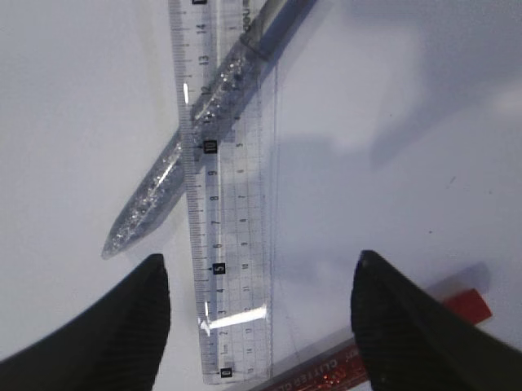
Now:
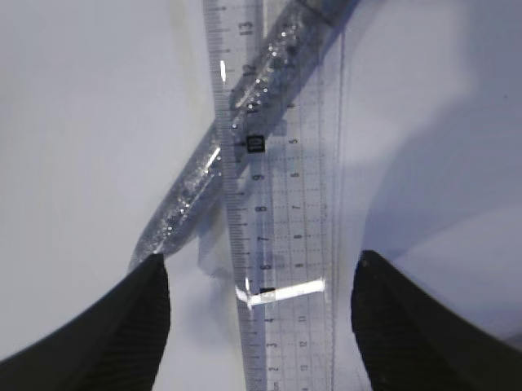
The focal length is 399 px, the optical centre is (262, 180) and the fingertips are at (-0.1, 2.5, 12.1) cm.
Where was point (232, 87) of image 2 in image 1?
[192, 103]
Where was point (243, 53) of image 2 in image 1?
[201, 78]
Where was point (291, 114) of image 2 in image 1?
[238, 124]
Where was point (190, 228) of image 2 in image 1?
[156, 215]
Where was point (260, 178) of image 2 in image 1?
[214, 174]
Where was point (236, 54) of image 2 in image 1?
[196, 79]
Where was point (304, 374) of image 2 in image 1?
[249, 356]
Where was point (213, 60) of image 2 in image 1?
[178, 83]
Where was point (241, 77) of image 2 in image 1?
[200, 96]
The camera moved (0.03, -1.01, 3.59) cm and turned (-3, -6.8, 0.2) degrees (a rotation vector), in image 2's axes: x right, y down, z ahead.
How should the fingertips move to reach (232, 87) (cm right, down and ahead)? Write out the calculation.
Match in image 1: (192, 103)
Lens distortion: small
With the camera's turn undone = (192, 103) rotated by (3, 6.8, -0.2) degrees = (239, 82)
Shift in x = 239 − 232 = 7 px, too small to triangulate
Depth by eye ≈ 11.2 cm
Right of the camera = (x − centre x) × depth / focal length = (232 − 262) × 11.2 / 399 = -0.8 cm
Down from the camera = (y − centre y) × depth / focal length = (87 − 180) × 11.2 / 399 = -2.6 cm
Offset = (right, down, depth) − fingertips = (-0.8, -2.6, 11.2) − (-0.1, 2.5, 12.1) = (-0.7, -5.1, -0.9) cm
If I closed now, would that point be between the fingertips? no
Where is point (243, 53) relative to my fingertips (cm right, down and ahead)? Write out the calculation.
Match in image 1: (201, 78)
Lens distortion: small
With the camera's turn undone = (201, 78) rotated by (3, 6.8, -0.2) degrees = (248, 57)
Shift in x = 248 − 243 = 5 px, too small to triangulate
Depth by eye ≈ 11.0 cm
Right of the camera = (x − centre x) × depth / focal length = (243 − 262) × 11.0 / 399 = -0.5 cm
Down from the camera = (y − centre y) × depth / focal length = (53 − 180) × 11.0 / 399 = -3.5 cm
Offset = (right, down, depth) − fingertips = (-0.5, -3.5, 11.0) − (-0.1, 2.5, 12.1) = (-0.4, -6.0, -1.1) cm
If I closed now, would that point be between the fingertips? no
